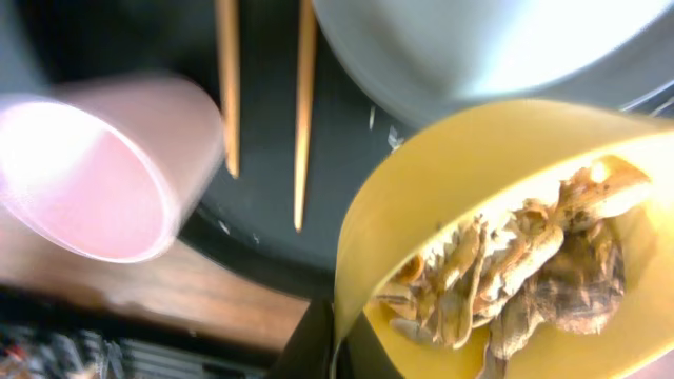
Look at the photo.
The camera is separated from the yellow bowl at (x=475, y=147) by 7 centimeters.
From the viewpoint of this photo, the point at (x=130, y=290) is 31 centimeters away.
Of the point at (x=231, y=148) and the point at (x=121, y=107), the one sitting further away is the point at (x=231, y=148).
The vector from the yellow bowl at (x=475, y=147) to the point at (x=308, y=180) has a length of 15 centimeters.
